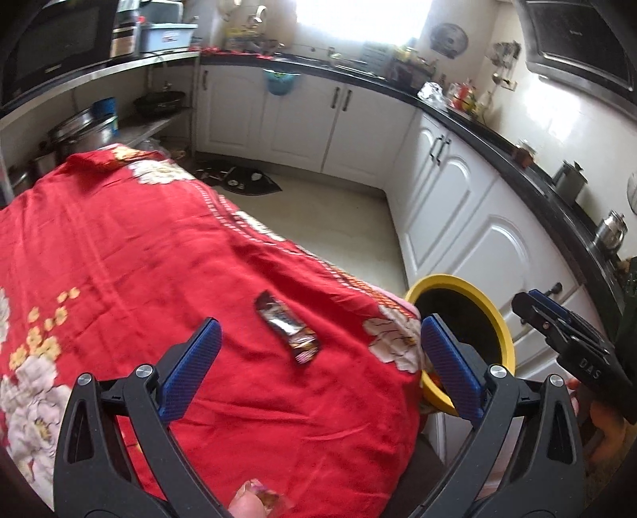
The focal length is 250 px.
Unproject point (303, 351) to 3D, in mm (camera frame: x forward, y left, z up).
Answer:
(215, 14, -91)

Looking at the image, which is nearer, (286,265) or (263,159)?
(286,265)

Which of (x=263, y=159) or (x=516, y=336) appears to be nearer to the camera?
(x=516, y=336)

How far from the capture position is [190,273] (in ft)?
0.79

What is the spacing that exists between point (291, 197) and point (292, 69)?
29.07 inches

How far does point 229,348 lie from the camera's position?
0.20 m

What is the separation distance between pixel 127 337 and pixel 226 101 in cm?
140.2

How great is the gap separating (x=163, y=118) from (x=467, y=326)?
1.49 metres

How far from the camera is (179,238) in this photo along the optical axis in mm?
264

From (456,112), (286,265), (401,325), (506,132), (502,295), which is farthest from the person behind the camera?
(506,132)

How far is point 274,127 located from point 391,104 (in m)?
0.67

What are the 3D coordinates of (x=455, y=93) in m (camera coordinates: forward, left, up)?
(1.145, -0.883, 1.029)

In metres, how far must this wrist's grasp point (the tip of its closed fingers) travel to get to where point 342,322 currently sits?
0.14

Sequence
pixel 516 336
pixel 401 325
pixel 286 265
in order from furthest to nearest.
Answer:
pixel 516 336 > pixel 286 265 > pixel 401 325

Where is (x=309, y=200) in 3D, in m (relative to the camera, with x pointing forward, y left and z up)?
(1.411, 0.055, 0.310)

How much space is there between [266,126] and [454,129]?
1004mm

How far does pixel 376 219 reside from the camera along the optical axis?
1.42 meters

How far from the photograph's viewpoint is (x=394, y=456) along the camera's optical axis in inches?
6.40

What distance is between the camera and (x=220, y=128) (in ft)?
4.16

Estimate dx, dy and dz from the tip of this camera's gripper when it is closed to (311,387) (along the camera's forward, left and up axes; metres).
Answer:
(0.066, 0.006, -0.085)

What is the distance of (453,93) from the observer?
1.17 m

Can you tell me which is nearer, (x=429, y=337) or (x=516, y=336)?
(x=429, y=337)

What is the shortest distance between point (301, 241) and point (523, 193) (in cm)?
94.6

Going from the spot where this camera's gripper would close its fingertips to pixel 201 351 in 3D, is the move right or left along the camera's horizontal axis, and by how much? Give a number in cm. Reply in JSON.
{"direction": "left", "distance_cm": 4.9}

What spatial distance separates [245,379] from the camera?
186 mm

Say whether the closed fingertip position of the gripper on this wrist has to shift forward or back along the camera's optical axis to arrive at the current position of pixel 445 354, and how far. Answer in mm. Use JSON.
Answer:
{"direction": "back", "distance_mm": 46}

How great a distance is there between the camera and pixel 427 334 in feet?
0.33
